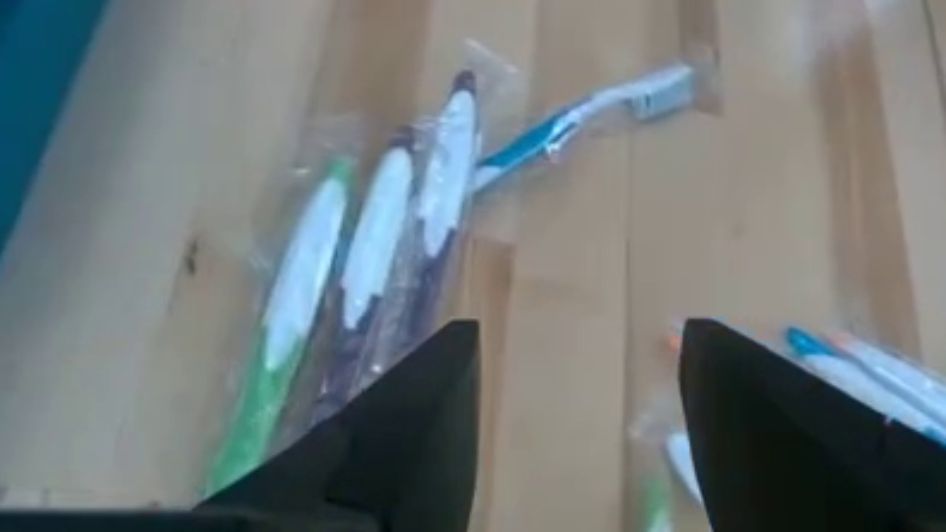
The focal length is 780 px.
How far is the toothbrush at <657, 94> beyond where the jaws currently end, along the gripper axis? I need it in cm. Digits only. 22.0
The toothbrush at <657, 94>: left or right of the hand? right
